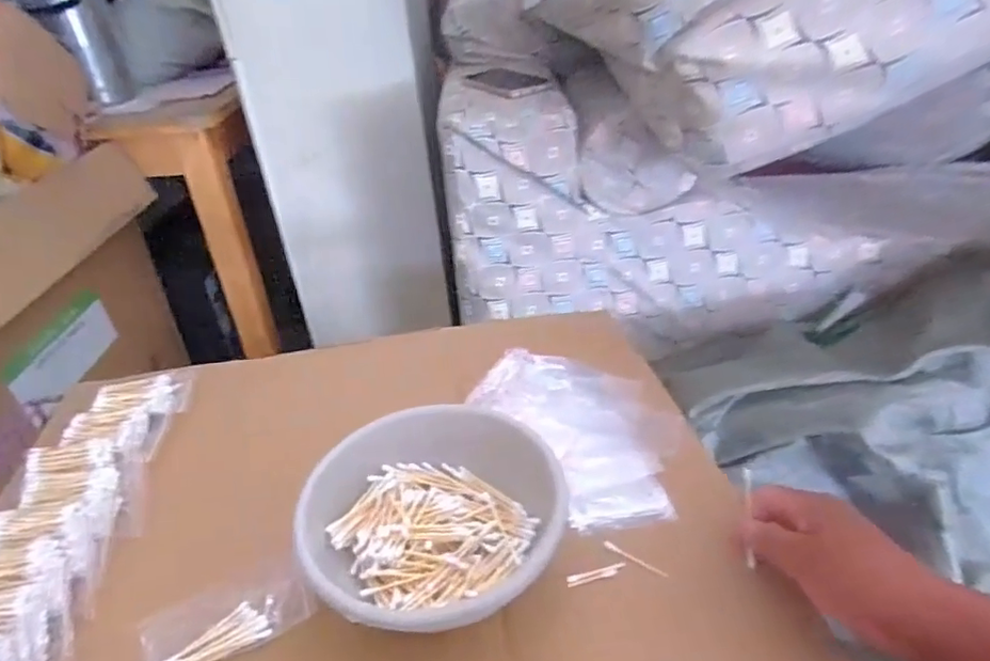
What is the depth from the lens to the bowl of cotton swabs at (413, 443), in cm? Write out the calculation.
Edges: (292, 520), (567, 520)
True size across the line of sight: about 20.7 cm
Size in pixels = 567 - 292 = 275 px
Focal length: about 610 px
Depth = focal length * true size / size in pixels = 610 * 20.7 / 275 = 45.9 cm
